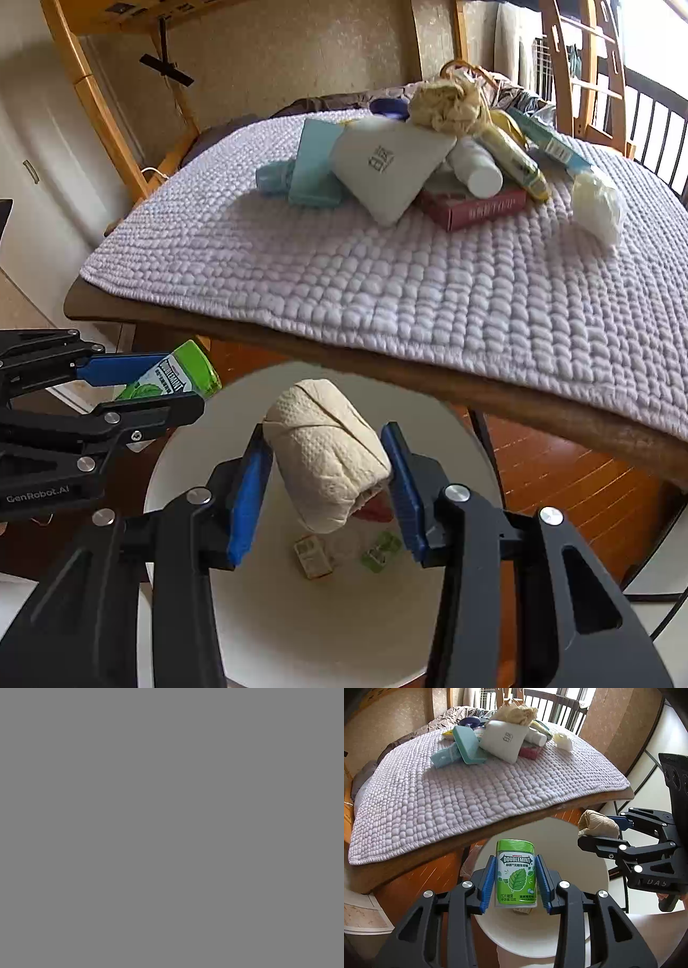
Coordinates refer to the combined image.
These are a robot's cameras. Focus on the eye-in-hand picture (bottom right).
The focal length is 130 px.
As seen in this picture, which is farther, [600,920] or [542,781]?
[542,781]

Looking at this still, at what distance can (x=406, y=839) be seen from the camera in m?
0.146

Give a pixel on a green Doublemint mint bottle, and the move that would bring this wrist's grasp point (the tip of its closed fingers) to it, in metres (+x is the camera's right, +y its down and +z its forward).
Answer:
(515, 873), offset (0.001, 0.001, -0.028)

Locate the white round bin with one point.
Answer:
[541, 936]

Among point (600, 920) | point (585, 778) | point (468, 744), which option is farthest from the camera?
point (585, 778)

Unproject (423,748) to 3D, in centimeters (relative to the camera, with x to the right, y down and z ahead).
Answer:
(-27.6, -24.1, 27.3)

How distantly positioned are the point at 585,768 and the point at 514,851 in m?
0.322

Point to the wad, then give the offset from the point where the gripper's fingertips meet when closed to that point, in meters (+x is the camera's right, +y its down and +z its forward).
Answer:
[597,823], offset (0.111, -0.041, 0.020)

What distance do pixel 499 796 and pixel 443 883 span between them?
3.904ft

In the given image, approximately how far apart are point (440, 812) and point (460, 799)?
0.122 feet

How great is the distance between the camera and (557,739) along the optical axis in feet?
0.939

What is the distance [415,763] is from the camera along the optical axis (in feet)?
0.764

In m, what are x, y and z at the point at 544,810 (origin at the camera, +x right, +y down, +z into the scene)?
(0.047, -0.028, 0.205)

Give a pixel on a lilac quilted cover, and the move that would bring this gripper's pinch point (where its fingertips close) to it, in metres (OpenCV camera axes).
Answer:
(473, 791), offset (-0.066, -0.095, 0.072)

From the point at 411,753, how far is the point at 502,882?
0.432m

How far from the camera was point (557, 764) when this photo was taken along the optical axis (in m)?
0.276

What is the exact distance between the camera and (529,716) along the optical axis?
7.63 inches

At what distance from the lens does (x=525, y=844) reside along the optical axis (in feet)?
0.374

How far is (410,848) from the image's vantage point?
0.468ft

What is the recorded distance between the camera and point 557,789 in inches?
9.12

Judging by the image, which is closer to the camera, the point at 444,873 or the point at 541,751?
the point at 541,751
